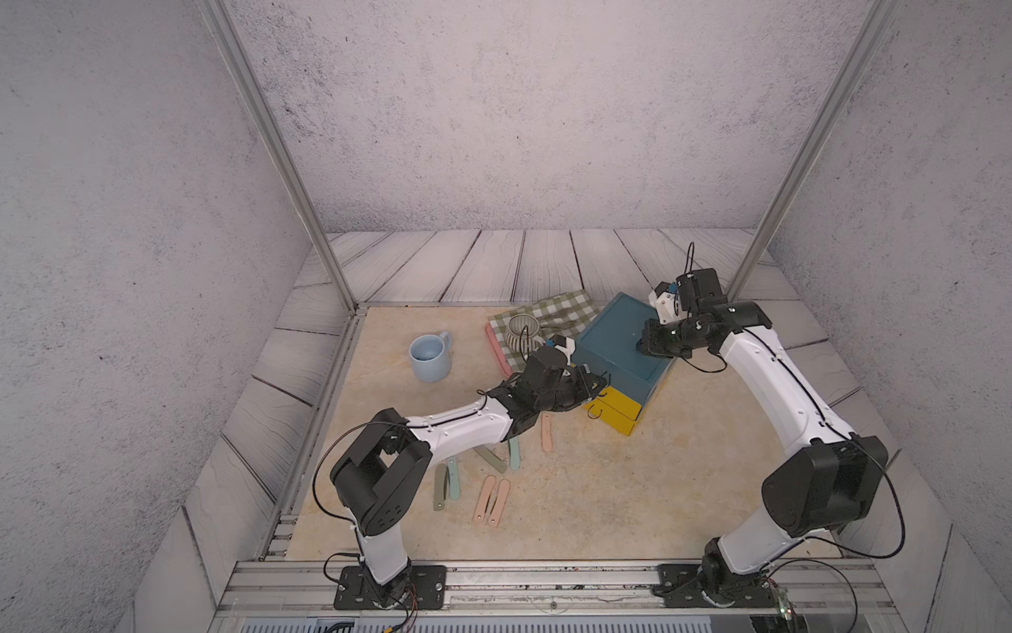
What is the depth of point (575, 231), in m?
1.09
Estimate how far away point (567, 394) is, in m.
0.74
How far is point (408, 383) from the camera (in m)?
1.05
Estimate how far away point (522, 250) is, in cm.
113.3
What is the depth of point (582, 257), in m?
1.15
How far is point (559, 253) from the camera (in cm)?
114.4
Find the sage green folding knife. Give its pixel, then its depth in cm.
(441, 471), 89.2 cm
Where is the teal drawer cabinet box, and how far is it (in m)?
(615, 335), 0.868 m
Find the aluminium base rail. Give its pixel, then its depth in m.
(837, 587), 0.760 m
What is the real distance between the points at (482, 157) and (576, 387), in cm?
57.9
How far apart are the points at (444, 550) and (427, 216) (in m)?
0.79
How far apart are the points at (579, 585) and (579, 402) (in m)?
0.35
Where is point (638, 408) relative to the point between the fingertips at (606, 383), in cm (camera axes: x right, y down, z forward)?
7.0, 5.5, 1.8
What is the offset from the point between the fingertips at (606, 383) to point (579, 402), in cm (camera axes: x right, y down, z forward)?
-6.9, 2.7, -7.2
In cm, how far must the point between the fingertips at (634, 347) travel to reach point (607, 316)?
10.4
